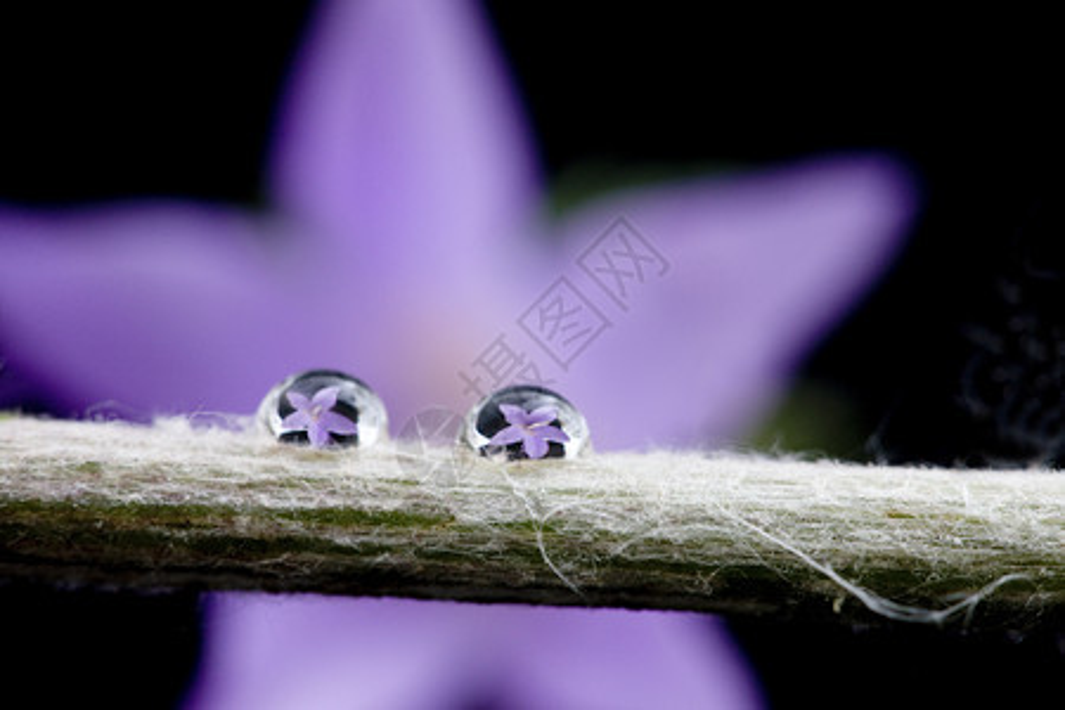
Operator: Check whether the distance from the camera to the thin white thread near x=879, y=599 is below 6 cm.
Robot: Yes.
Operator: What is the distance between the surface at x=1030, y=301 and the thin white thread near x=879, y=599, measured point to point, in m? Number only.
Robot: 0.020
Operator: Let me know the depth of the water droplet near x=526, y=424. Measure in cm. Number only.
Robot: 3.3
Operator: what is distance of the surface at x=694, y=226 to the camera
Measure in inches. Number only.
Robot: 1.9
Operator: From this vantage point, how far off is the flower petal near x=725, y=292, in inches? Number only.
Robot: 1.8
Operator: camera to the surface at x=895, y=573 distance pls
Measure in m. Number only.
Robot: 0.032
